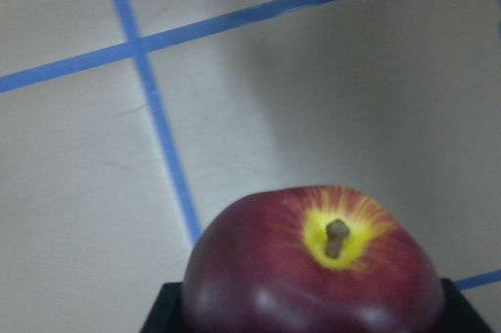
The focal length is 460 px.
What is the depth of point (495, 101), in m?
0.316
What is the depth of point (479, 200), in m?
0.340
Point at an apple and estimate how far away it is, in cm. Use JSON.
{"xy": [304, 275], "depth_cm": 12.6}
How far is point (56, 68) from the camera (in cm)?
30.0
